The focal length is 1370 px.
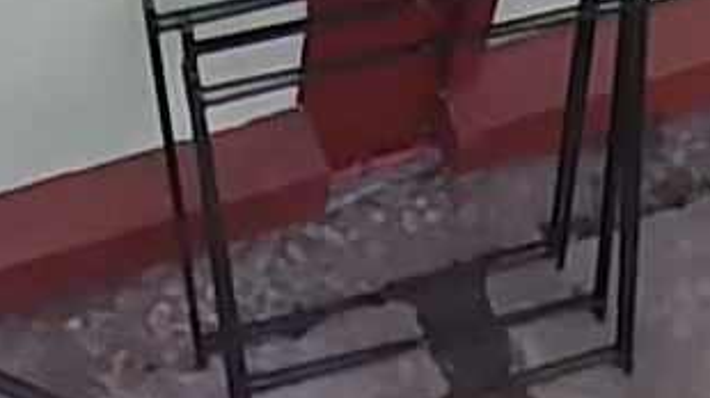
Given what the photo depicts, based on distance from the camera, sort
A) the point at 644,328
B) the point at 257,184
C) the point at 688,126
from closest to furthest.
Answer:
the point at 257,184
the point at 644,328
the point at 688,126

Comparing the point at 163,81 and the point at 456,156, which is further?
the point at 456,156

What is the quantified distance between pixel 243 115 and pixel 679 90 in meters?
0.692

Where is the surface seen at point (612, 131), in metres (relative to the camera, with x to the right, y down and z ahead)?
(0.271, -0.071, 1.447)

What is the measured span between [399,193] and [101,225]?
457mm

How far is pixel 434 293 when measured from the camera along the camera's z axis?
5.368ft

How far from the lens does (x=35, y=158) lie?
51.18 inches

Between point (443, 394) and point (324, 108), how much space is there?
352 millimetres

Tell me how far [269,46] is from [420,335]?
43.5 cm

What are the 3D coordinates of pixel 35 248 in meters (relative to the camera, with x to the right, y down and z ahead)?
(-0.316, 0.049, 1.353)

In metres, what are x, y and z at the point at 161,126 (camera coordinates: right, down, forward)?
(-0.188, -0.070, 1.331)

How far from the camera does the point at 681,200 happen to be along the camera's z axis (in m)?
1.767

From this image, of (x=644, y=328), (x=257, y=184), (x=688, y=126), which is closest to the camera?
(x=257, y=184)

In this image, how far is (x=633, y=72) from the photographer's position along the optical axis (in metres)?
1.396

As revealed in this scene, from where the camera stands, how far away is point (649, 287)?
1671 mm

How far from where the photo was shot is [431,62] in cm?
150.1

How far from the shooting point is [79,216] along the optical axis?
53.58 inches

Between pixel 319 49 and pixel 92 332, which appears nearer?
pixel 319 49

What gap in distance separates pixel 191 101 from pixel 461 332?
1.715 ft

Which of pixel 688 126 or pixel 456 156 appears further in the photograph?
pixel 688 126

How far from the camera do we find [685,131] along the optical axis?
5.941 feet

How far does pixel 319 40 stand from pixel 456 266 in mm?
392

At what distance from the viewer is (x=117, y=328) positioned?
1580 millimetres
